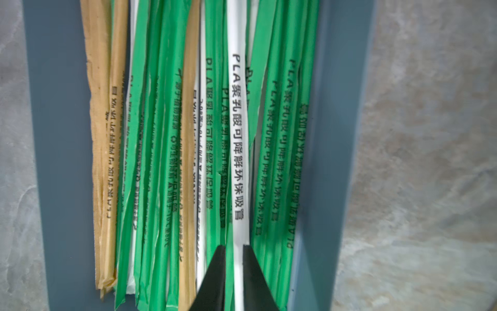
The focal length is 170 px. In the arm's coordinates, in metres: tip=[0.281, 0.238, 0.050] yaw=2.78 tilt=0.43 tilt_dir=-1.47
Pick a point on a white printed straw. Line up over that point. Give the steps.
White printed straw: at (238, 135)
Spot straight below the gripper: (243, 251)
Gap right in the picture ≈ -0.006 m
Gap up in the picture ≈ 0.061 m
Picture right, in the arm's axes = (cos(yaw), sin(yaw)) = (cos(2.78), sin(2.78)) = (-0.935, 0.354)
Picture up, in the arm's axes = (-sin(yaw), cos(yaw)) = (-0.354, -0.935)
Move = gap right × picture right + gap up × picture up = -0.006 × (-0.935, 0.354) + 0.061 × (-0.354, -0.935) = (-0.016, -0.059) m
New position = tip + move = (0.281, 0.238) + (-0.016, -0.059) = (0.265, 0.179) m
Length of the move = √((-0.016)² + (-0.059)²) = 0.061 m
Lined up already (within 0.02 m)? 0.061 ≥ 0.02, so no
